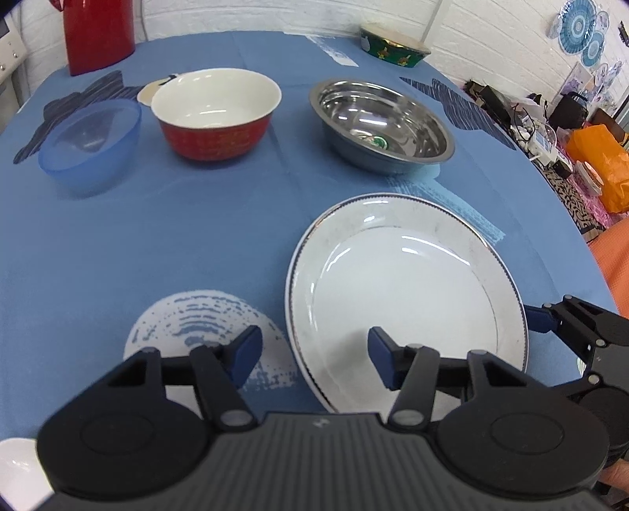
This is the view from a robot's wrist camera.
Relative to the camera, the spot at pixel (115, 275) sits at a depth of 16 centimeters.
Comparing the spot at pixel (165, 181) and the spot at pixel (476, 355), the smaller distance from the camera belongs to the spot at pixel (476, 355).
The z-distance from the camera to the spot at pixel (367, 160) is 24 centimeters.
Seen from the camera, the spot at pixel (365, 243) lies at a depth of 20 centimeters.
The photo places the spot at pixel (493, 113) at a depth of 70 centimeters.
In camera coordinates, the spot at pixel (425, 478) has a depth of 4 centimeters.
The vector from the spot at pixel (367, 160) to the spot at pixel (476, 355) has a length of 19 centimeters.
